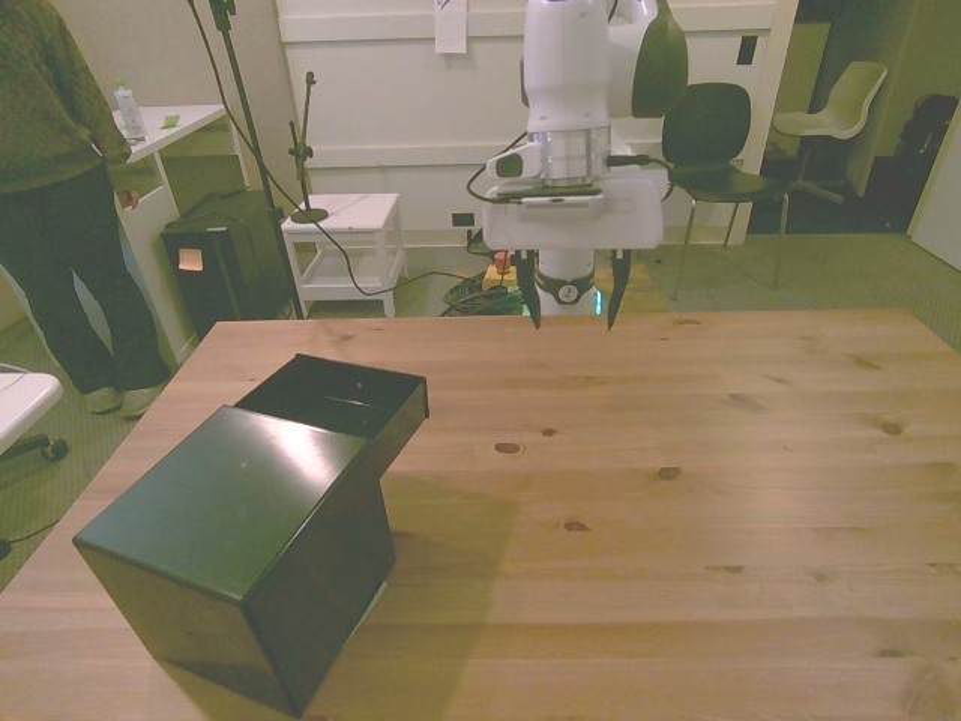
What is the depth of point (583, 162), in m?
0.589
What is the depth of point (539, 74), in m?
0.571
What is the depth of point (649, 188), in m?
0.601
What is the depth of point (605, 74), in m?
0.568
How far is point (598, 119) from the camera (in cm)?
57.9
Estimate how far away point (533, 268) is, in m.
0.680
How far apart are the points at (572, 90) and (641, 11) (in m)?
0.195
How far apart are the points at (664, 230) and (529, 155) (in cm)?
16.0
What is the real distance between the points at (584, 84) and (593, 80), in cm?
1.0
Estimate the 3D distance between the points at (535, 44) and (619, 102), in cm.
13.0
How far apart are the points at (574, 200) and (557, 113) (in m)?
0.092
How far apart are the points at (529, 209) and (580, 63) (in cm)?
15.3
